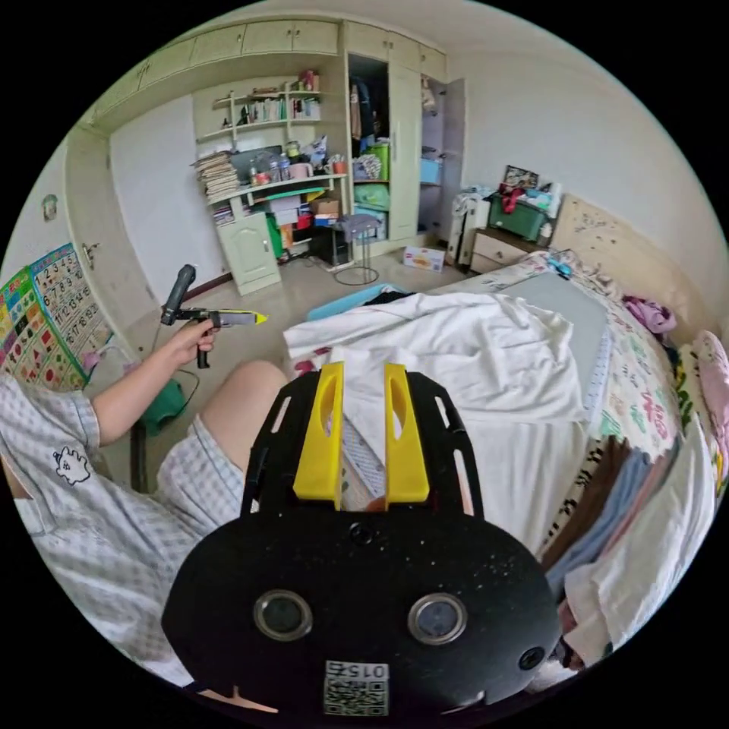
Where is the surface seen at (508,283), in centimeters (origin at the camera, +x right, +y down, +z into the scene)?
(71.7, -43.2, 87.3)

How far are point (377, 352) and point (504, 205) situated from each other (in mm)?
2132

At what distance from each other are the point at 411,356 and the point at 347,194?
6.952 ft

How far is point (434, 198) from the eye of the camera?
2.231m

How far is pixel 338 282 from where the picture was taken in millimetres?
1915

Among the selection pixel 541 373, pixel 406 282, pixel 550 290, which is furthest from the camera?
pixel 406 282

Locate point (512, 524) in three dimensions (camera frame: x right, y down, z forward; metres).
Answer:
(0.257, 0.269, 0.260)

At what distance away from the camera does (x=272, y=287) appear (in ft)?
6.343

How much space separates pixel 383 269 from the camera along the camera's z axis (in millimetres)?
2057

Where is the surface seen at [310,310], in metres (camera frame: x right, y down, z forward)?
(-0.441, -0.482, 1.642)

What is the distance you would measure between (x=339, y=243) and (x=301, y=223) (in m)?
0.534

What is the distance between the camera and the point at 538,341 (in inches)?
21.13

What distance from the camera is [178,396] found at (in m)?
1.070

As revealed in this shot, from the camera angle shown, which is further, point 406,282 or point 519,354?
point 406,282

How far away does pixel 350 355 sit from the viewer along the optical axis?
1.628 feet

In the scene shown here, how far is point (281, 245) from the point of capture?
6.325 ft

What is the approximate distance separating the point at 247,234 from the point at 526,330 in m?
2.120

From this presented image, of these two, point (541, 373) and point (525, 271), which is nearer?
point (541, 373)

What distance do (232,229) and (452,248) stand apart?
218.6 cm

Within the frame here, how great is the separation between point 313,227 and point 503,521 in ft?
8.792

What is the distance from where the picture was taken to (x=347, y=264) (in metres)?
2.128

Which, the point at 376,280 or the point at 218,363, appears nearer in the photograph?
the point at 218,363

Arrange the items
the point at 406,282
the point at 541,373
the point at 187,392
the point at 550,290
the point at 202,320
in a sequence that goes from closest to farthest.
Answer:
the point at 202,320, the point at 541,373, the point at 550,290, the point at 187,392, the point at 406,282
